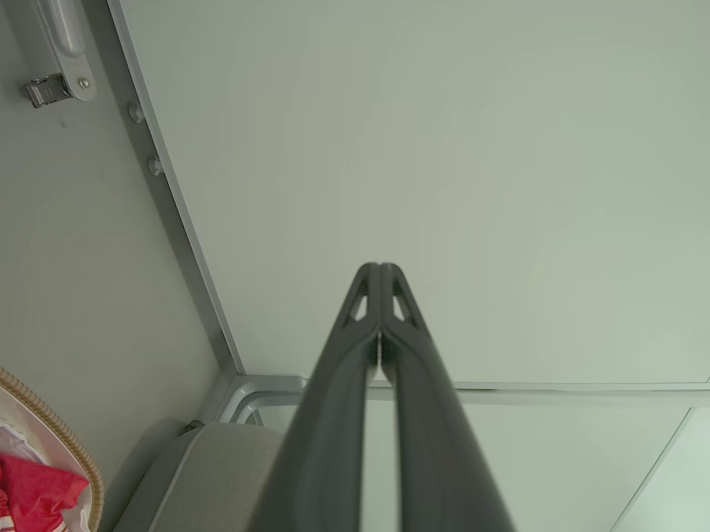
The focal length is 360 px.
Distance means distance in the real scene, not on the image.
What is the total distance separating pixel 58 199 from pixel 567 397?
3.346ft

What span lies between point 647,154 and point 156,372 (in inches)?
35.11

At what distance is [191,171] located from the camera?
615 millimetres

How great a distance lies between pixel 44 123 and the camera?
0.463 metres

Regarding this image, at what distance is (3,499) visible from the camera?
1.055 feet

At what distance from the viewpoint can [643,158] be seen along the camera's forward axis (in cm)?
49.7

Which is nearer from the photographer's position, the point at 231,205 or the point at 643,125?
the point at 643,125

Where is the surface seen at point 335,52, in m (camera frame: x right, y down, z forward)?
(-0.027, -0.293, 0.485)

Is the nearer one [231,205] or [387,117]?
[387,117]

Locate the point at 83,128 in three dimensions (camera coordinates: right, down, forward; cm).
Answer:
(-39.5, -20.0, 52.1)

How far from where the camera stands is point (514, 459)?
944 millimetres

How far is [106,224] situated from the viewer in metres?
0.572

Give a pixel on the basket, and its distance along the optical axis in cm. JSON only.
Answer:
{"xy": [36, 413], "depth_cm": 33.8}

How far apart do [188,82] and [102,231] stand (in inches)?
10.42

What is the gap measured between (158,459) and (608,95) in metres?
0.901

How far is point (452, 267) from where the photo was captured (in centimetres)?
66.3

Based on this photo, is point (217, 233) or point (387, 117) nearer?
point (387, 117)

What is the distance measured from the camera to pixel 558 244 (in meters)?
0.601
